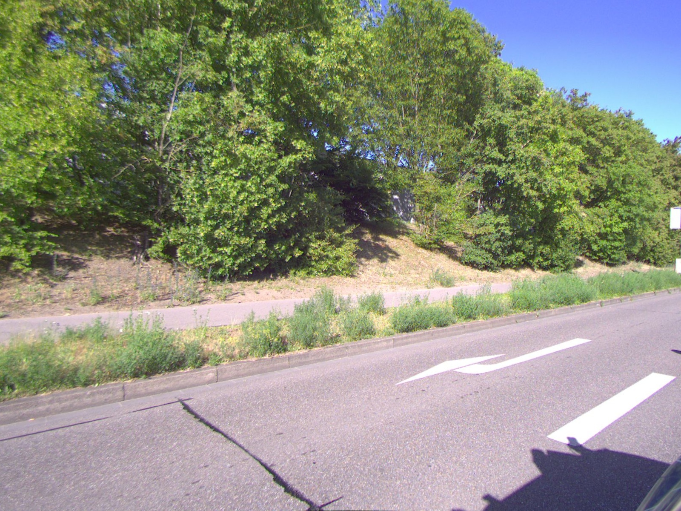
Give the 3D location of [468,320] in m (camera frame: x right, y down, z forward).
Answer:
(2.57, 1.26, 8.43)

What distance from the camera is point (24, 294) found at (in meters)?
7.98

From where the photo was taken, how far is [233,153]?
1023 centimetres

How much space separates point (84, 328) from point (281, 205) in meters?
6.62

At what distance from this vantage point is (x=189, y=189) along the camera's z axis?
9.96 meters

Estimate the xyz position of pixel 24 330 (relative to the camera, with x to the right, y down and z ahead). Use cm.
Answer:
(-453, 103, 617)

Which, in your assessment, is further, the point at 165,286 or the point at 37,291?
the point at 165,286

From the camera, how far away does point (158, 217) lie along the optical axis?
12625mm

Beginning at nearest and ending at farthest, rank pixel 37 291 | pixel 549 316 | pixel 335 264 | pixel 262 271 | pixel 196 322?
pixel 196 322
pixel 37 291
pixel 549 316
pixel 262 271
pixel 335 264

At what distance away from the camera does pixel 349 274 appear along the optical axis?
13.3 metres

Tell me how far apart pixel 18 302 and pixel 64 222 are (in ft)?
13.1

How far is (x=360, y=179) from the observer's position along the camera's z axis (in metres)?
17.2

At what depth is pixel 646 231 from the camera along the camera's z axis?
29111 mm

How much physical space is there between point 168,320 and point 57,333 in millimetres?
1709

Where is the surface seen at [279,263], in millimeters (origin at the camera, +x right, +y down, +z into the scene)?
(-1806, 235, 12564)

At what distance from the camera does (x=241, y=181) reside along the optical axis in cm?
996

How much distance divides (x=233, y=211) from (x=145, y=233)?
234 cm

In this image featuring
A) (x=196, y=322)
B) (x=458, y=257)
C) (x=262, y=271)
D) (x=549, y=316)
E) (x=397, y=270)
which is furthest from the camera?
(x=458, y=257)

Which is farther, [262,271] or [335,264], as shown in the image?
[335,264]

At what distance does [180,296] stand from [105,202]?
311 centimetres

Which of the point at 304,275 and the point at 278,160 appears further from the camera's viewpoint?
the point at 304,275

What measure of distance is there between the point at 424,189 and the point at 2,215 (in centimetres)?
1450

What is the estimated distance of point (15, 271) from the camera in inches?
342
